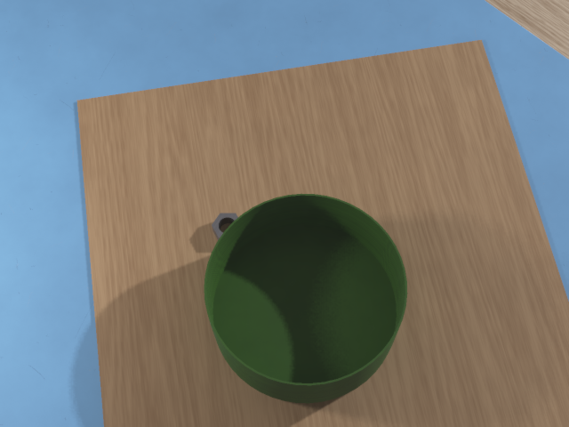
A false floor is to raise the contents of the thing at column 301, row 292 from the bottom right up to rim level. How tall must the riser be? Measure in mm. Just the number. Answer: 61
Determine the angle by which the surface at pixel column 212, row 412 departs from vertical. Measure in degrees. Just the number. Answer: 90
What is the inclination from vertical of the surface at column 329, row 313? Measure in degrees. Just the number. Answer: 90
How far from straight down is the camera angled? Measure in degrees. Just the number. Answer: 25
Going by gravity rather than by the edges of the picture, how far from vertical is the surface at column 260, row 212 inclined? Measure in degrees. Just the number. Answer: 0
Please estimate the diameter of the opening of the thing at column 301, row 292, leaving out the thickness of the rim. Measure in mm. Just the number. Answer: 168
